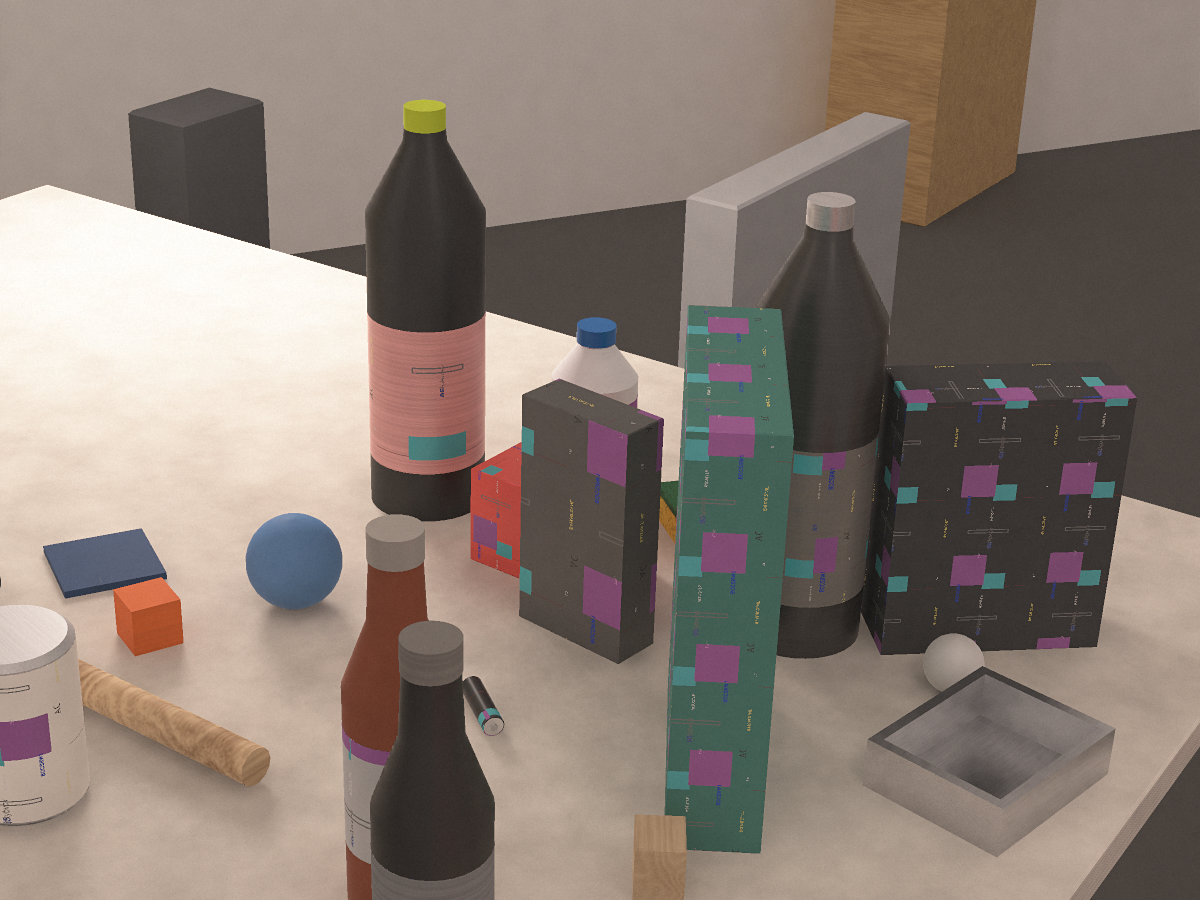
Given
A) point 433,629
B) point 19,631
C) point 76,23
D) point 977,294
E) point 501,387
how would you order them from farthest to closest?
point 977,294 > point 76,23 > point 501,387 > point 19,631 > point 433,629

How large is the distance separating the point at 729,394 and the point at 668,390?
2.175ft

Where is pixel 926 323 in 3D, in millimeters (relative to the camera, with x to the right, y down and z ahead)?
(629, -244, 3831)

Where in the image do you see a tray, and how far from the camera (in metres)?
(988, 759), 1.241 metres

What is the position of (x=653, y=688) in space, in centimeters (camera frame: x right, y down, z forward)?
(3.5, 15.7, 130.8)

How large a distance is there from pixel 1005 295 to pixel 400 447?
8.825 ft

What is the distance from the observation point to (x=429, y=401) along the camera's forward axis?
146.5 cm

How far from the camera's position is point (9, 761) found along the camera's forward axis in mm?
1131

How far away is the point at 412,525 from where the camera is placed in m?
1.01

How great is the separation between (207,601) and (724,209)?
1.20 metres

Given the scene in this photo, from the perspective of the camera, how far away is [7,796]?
1.14 meters

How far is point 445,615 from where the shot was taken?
1.38 meters

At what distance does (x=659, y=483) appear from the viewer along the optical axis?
130.3 cm

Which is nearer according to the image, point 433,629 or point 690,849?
point 433,629

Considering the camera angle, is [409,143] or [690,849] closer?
[690,849]

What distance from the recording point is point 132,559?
4.696 ft

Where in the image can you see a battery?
(482, 706)

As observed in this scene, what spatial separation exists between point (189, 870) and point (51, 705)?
122 millimetres

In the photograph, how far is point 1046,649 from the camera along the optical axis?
1.37 metres
